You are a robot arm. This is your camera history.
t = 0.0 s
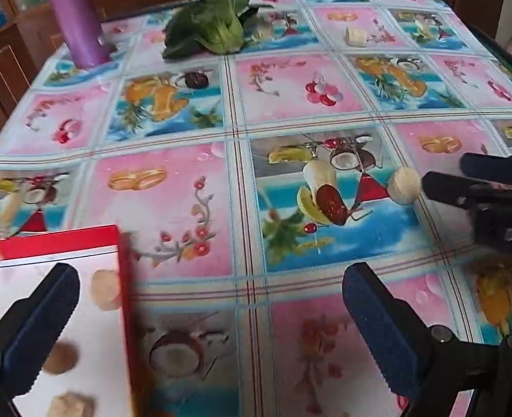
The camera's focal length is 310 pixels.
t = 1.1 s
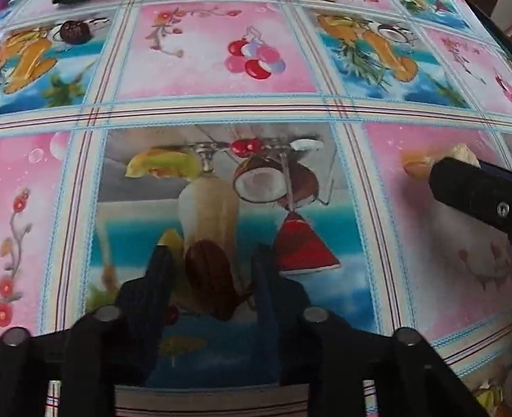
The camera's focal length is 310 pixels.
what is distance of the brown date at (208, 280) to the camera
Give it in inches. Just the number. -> 4.6
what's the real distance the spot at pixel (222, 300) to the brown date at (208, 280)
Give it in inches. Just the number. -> 0.4
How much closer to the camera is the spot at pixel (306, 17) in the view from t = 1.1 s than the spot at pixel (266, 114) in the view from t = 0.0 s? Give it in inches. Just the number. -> 2.7
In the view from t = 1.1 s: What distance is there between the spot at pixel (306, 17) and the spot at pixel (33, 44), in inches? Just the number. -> 9.4
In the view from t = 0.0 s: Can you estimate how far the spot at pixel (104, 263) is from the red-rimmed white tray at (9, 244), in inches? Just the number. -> 3.2
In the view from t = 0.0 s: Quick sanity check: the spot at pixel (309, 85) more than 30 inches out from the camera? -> No
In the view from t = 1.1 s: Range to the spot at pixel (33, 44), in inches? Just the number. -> 7.4
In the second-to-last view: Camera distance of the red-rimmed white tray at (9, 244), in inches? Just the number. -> 7.1
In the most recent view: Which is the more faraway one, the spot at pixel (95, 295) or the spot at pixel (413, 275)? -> spot at pixel (413, 275)
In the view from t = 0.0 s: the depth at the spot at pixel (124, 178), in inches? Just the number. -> 10.2
